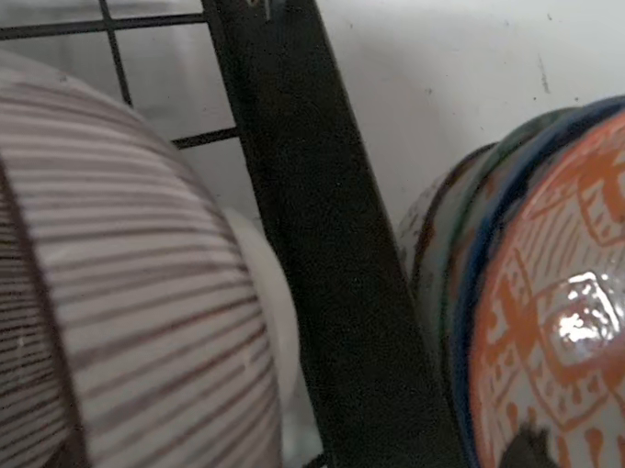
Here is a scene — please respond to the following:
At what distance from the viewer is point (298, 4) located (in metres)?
0.152

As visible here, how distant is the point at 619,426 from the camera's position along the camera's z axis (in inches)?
7.61

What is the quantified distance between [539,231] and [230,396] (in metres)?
0.127

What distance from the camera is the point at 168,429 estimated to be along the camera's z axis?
7.0cm

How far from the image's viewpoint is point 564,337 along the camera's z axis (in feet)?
0.635

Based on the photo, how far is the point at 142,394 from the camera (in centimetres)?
6.8

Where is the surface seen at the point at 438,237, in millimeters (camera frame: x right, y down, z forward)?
(32, 0, 161)

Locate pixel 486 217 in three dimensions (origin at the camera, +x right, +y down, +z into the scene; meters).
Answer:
(0.040, -0.005, 0.146)

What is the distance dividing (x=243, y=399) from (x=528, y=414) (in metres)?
0.126

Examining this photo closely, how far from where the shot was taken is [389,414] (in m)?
0.162

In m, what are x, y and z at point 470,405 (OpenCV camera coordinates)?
(0.034, 0.033, 0.144)

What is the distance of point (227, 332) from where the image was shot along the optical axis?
0.083 meters

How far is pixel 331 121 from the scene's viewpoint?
0.153 metres

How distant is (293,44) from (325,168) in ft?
0.103

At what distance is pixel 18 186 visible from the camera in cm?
6.4
